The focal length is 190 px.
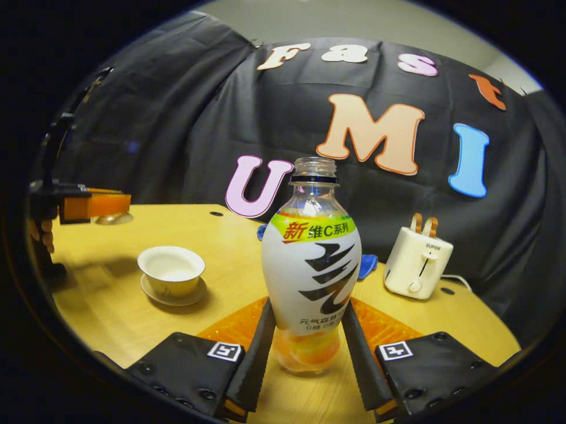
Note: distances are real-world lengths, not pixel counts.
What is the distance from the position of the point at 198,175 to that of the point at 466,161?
1.044 meters

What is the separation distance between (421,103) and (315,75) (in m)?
0.448

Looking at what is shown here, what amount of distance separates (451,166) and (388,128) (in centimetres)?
23.8

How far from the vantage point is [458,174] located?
35.4 cm

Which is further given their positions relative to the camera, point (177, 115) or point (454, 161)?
point (177, 115)

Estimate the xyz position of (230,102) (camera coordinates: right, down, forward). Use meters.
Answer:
(-0.273, -0.586, 0.730)

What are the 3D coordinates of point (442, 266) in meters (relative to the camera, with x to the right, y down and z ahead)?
(0.281, 0.112, 0.234)

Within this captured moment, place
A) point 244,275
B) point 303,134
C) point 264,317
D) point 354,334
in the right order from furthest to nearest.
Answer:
point 303,134 > point 244,275 > point 264,317 > point 354,334

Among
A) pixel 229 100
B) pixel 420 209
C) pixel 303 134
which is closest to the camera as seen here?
pixel 420 209

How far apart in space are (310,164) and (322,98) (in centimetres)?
66.7

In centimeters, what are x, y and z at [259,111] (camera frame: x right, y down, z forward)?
(-11.6, -48.7, 70.2)

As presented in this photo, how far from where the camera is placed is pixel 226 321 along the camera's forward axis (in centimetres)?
9.5

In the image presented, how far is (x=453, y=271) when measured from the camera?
361 mm

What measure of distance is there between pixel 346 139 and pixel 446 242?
0.447 metres

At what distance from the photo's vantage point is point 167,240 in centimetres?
42.2

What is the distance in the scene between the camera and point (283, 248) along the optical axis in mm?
81

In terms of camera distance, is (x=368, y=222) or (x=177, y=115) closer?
(x=368, y=222)

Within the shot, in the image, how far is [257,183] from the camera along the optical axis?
0.729m

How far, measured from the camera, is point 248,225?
664 mm

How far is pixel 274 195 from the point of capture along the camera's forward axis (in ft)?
2.178

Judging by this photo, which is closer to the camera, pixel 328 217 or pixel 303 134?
pixel 328 217

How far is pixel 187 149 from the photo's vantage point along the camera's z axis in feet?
2.715

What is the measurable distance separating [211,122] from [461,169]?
101.2cm
